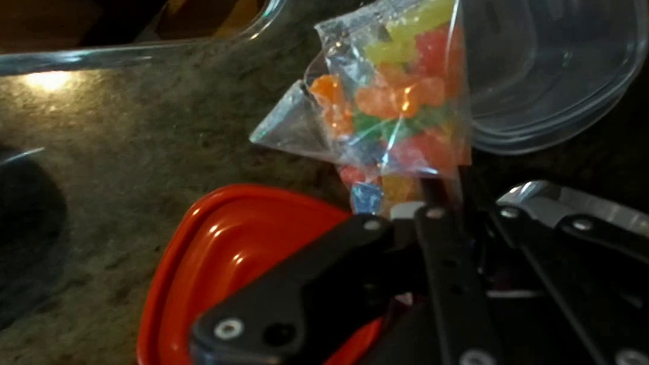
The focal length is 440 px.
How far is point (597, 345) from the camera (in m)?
0.07
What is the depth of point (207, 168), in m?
0.30
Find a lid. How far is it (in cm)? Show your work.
Pixel: (250, 223)
Opposite edges: (139, 333), (291, 192)
Size in pixels = sqrt((291 - 139)^2 + (333 - 192)^2) = 207 px
Actual size ≈ 13.0 cm
Distance from the camera = focal length * actual size / size in pixels = 440 * 13.0 / 207 = 27.6 cm
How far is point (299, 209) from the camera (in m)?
0.30
